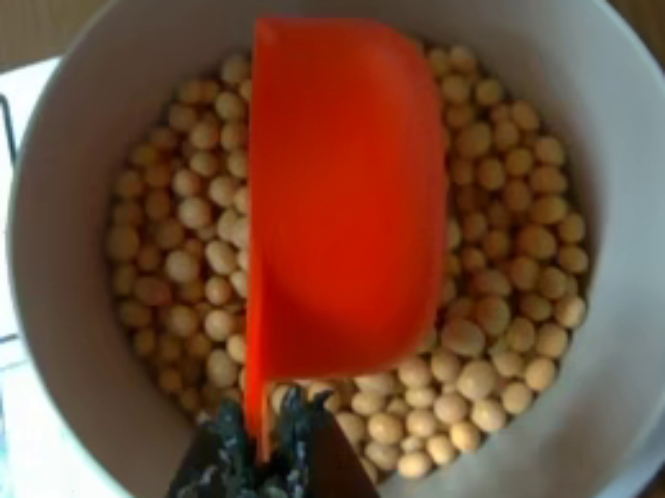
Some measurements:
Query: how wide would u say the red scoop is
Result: 30 mm
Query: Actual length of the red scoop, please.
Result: 57 mm
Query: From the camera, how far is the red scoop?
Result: 128 mm
